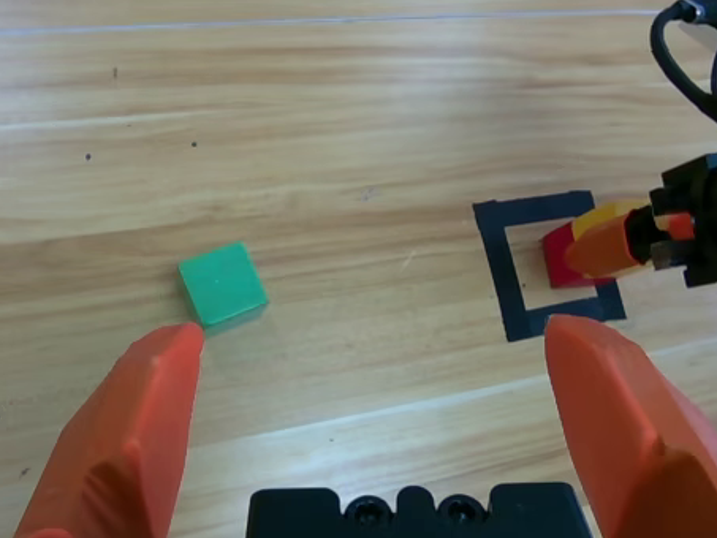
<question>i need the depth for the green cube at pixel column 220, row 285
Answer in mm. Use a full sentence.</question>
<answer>In this image, the depth of the green cube at pixel column 220, row 285 is roughly 351 mm.</answer>
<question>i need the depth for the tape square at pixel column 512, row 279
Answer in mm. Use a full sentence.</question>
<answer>In this image, the depth of the tape square at pixel column 512, row 279 is roughly 450 mm.</answer>
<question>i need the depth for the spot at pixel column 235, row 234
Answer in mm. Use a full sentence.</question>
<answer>In this image, the depth of the spot at pixel column 235, row 234 is roughly 404 mm.</answer>
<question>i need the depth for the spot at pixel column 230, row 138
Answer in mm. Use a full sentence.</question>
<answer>In this image, the depth of the spot at pixel column 230, row 138 is roughly 422 mm.</answer>
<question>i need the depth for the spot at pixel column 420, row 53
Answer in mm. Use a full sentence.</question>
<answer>In this image, the depth of the spot at pixel column 420, row 53 is roughly 483 mm.</answer>
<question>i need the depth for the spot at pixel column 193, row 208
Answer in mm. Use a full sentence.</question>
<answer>In this image, the depth of the spot at pixel column 193, row 208 is roughly 401 mm.</answer>
